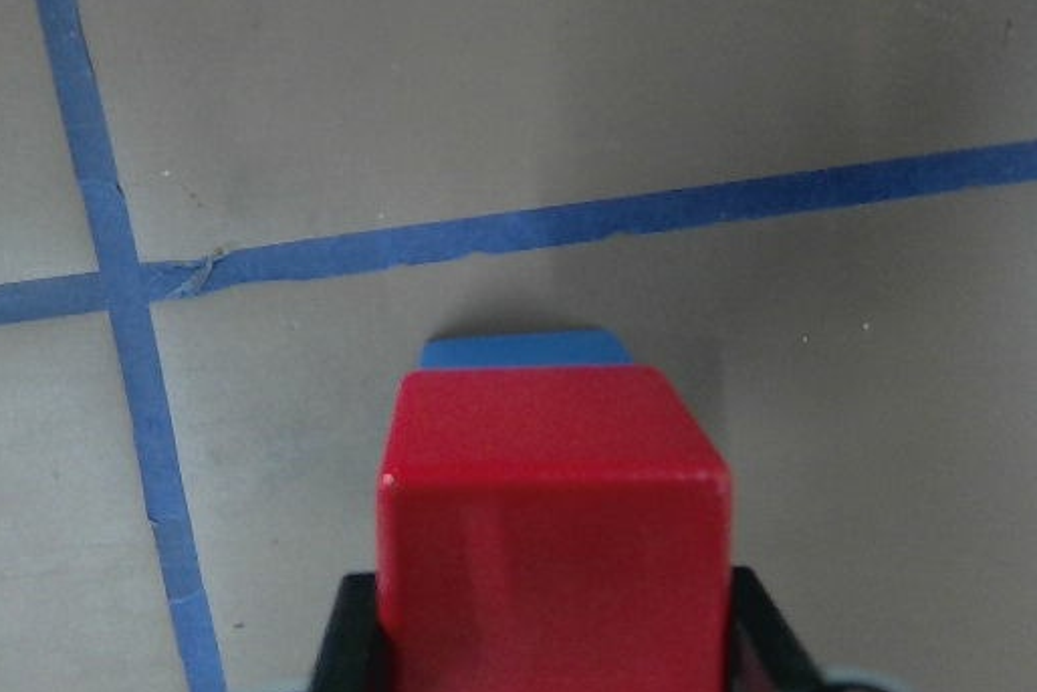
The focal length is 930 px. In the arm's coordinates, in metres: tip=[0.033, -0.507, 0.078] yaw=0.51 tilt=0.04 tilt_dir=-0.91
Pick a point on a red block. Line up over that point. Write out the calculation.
Red block: at (555, 503)
Spot straight below the gripper: (547, 626)
Offset right in the picture ≈ 0.000 m
Offset up in the picture ≈ 0.032 m
Picture right, in the arm's axes = (cos(yaw), sin(yaw)) = (cos(0.51), sin(0.51)) = (0.873, 0.488)
Picture up, in the arm's axes = (-sin(yaw), cos(yaw)) = (-0.488, 0.873)
Move = offset right × picture right + offset up × picture up = 0.000 × (0.873, 0.488) + 0.032 × (-0.488, 0.873) = (-0.016, 0.028) m
New position = tip + move = (0.033, -0.507) + (-0.016, 0.028) = (0.017, -0.479) m
Distance to move = √((-0.016)² + 0.028²) = 0.032 m
Lined up before moving (within 0.02 m)? 0.032 ≥ 0.02, so no
